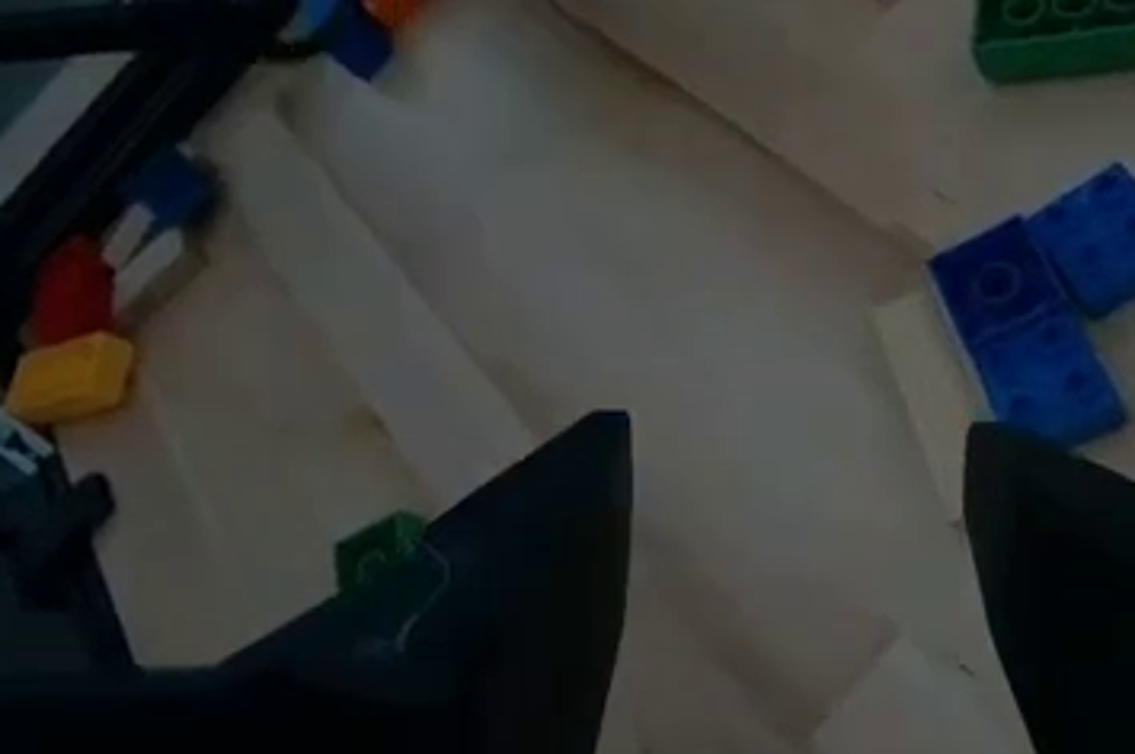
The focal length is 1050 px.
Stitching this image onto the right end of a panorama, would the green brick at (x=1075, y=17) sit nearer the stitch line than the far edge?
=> no
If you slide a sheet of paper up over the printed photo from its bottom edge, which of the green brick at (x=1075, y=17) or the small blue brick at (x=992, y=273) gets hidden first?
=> the small blue brick
